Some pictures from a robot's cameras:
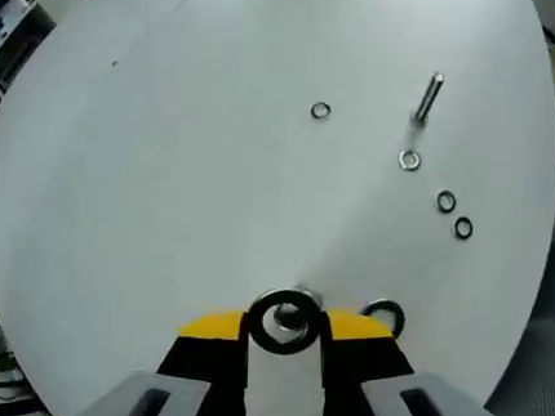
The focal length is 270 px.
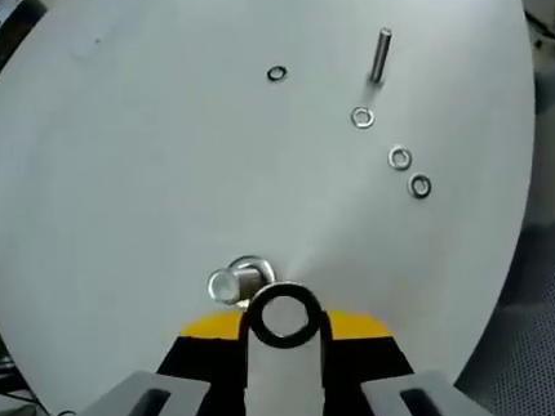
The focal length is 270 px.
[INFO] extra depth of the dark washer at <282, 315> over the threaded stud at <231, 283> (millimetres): 56
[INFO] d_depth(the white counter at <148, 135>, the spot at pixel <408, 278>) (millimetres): 61
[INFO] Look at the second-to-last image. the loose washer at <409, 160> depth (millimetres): 209
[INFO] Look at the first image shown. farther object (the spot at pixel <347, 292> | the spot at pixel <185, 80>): spot at pixel <185, 80>
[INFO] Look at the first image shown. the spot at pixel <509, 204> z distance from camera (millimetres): 180
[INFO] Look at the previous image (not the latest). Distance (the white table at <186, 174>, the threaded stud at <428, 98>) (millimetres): 220
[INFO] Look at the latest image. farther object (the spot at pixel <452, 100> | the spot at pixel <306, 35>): spot at pixel <306, 35>
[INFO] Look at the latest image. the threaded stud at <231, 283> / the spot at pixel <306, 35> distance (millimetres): 247
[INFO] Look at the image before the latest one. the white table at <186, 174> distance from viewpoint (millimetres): 242
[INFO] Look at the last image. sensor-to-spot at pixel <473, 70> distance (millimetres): 206
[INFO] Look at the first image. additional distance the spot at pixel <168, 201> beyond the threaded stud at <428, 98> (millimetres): 55
